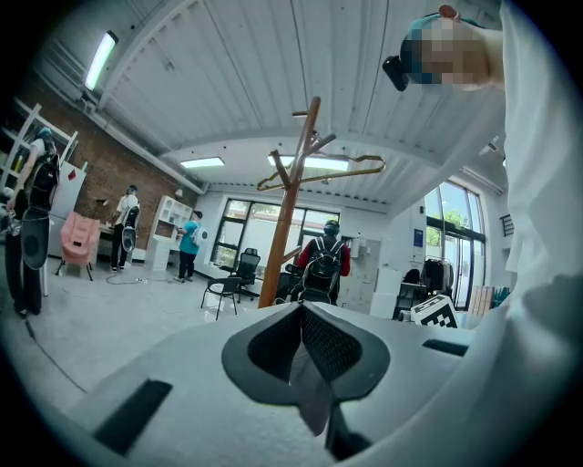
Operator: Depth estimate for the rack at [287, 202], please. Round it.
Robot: Close to 1ft.
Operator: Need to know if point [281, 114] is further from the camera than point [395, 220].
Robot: nope
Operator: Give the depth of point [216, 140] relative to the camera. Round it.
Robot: Its depth is about 7ft.
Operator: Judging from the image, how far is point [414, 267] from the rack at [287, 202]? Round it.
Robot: 13ft
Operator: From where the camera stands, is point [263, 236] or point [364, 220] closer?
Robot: The closer one is point [364, 220].
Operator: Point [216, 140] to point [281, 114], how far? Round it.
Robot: approx 4ft
